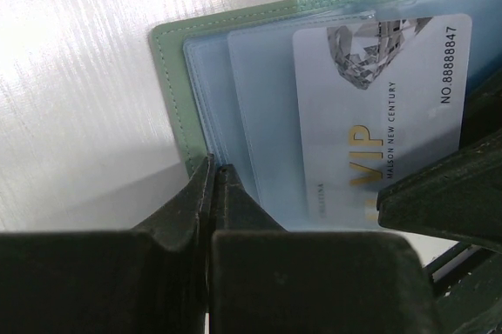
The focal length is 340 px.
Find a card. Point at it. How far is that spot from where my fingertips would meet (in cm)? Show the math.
Where the fingertips would meet: pixel (222, 172), depth ≈ 14.9 cm
Card: pixel (380, 85), depth ≈ 12.0 cm
Forward = object depth - fingertip depth = 12.0 - 14.9 = -2.9 cm
Right of the fingertips ≈ 5.7 cm
Down from the fingertips ≈ -3.4 cm
Total distance = √(forward² + right² + down²) = √((-2.9)² + 5.7² + (-3.4)²) = 7.2 cm
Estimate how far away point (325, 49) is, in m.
0.125
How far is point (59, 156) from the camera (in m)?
0.130
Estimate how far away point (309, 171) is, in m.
0.149
